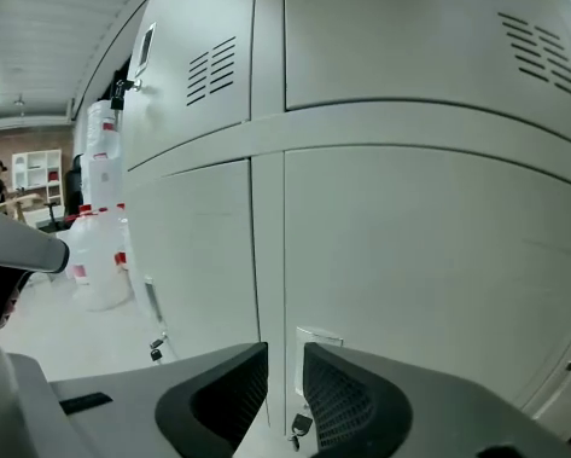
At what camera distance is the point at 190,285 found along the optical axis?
0.674 feet

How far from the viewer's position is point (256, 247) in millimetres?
152

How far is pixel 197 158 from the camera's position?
167 mm

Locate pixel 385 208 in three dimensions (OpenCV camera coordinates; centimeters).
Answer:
(6.2, -1.4, 10.7)

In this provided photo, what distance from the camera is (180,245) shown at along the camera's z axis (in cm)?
19.9

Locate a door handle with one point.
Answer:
(319,338)

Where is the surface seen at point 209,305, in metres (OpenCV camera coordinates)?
(-0.091, 0.089, 0.195)

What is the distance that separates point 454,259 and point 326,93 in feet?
0.45

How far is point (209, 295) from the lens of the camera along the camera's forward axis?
0.19m

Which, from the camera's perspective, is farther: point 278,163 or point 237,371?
point 278,163

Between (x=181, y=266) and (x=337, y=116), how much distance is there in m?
0.22

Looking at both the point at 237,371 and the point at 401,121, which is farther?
the point at 401,121

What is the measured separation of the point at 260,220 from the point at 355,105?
10.7 cm

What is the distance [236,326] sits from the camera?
0.18 metres

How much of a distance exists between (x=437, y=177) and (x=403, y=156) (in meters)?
0.02

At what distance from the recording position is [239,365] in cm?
6.9

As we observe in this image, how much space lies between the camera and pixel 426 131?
0.09m

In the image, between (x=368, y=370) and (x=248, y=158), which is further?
(x=248, y=158)
